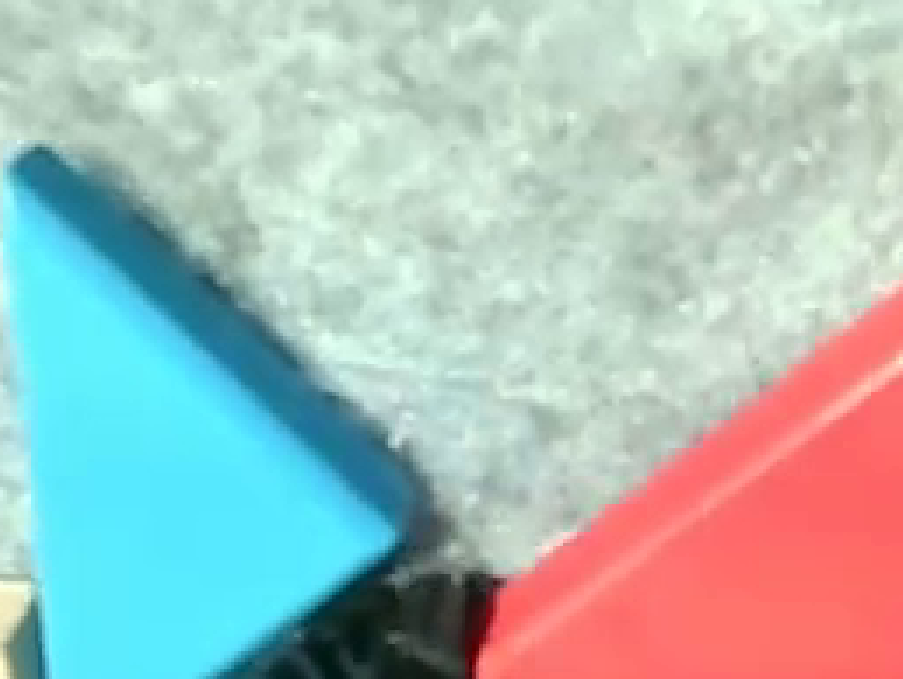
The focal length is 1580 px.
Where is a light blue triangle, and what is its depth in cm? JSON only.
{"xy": [155, 467], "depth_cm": 10.4}
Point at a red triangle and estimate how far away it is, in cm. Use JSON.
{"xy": [873, 589], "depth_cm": 10.4}
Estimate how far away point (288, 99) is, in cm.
10.3
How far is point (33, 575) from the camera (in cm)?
11.8
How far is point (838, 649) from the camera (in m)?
0.11
